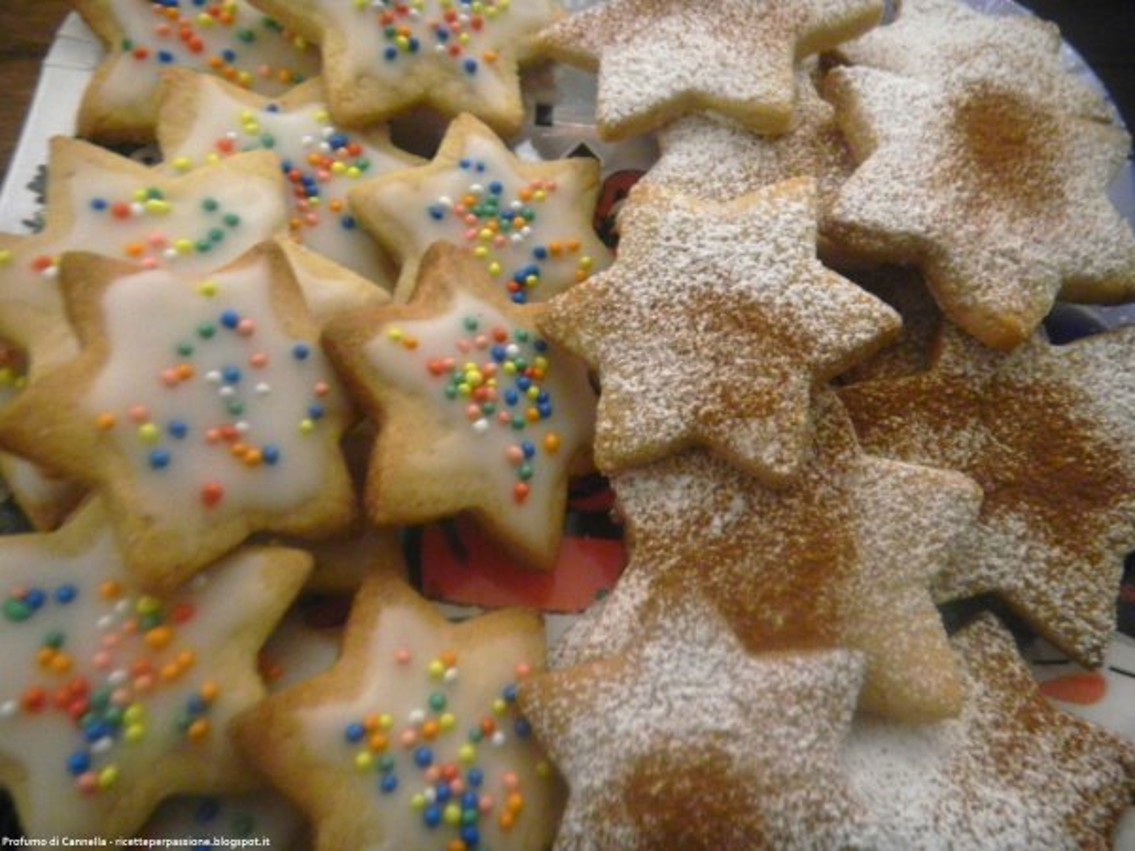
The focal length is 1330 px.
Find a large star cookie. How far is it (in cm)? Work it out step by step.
Pixel: (797, 562)
Endpoints: (630, 539), (944, 566)
Size in the image = √((944 - 630)² + (566 - 539)²) = 315 px
Real size ≈ 6.0 cm
Distance from the camera = focal length × real size / size in the image = 1330 × 6.0 / 315 = 25.3 cm
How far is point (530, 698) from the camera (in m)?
0.24
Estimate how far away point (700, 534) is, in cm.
25.6
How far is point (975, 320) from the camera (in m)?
0.28
